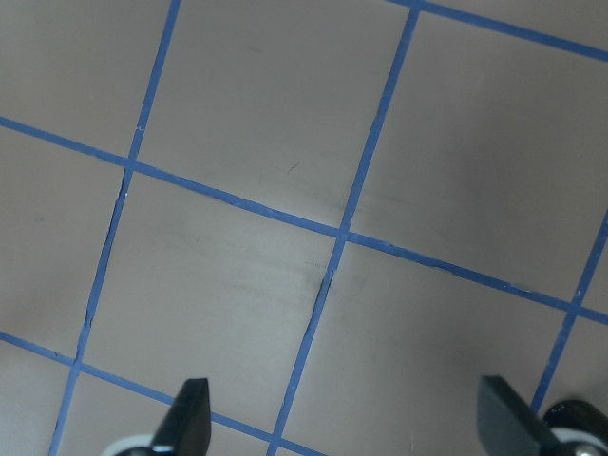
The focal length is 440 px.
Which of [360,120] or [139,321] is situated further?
[139,321]

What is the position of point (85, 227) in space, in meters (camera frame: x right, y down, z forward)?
(-0.249, 0.000, 0.489)

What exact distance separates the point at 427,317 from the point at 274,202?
198 millimetres

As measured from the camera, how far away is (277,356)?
47.4 cm

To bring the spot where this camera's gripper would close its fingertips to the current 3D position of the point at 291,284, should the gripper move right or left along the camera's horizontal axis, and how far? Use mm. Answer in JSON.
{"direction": "left", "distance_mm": 30}

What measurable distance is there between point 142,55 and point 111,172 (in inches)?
5.10

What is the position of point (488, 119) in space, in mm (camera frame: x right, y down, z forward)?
(178, -106, 432)

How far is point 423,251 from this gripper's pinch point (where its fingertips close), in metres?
0.309

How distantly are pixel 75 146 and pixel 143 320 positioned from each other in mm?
206

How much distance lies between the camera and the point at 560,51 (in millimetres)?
420

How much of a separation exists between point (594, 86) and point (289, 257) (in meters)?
0.341

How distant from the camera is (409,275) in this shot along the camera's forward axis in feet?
1.482

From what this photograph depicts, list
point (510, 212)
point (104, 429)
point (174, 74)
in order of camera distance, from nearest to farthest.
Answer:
point (510, 212), point (174, 74), point (104, 429)

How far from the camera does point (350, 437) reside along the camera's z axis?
1.544 ft

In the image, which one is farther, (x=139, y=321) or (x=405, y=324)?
(x=139, y=321)

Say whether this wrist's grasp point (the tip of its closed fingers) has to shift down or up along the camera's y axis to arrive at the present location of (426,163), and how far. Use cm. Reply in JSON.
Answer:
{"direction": "up", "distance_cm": 12.2}

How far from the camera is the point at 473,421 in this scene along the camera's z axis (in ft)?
1.491

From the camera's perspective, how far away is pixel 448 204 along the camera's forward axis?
442 millimetres

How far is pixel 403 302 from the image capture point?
0.454m

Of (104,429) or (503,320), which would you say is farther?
(104,429)

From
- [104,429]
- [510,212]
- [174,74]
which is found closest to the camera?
[510,212]

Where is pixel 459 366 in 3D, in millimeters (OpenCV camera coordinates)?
(156, 143, 452)

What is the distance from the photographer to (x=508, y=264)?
0.440 meters

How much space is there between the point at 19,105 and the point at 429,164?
45.3cm

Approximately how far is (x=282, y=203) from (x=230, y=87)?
5.23 inches

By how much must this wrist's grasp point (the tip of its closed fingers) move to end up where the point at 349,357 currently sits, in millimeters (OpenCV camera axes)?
(32, 80, 304)

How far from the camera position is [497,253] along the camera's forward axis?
44.0cm
